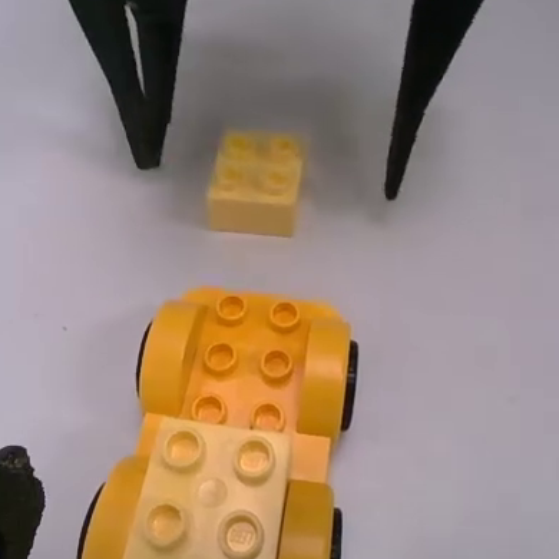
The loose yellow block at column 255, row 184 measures 3 cm across.
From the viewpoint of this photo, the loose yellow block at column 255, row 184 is 20 cm away.
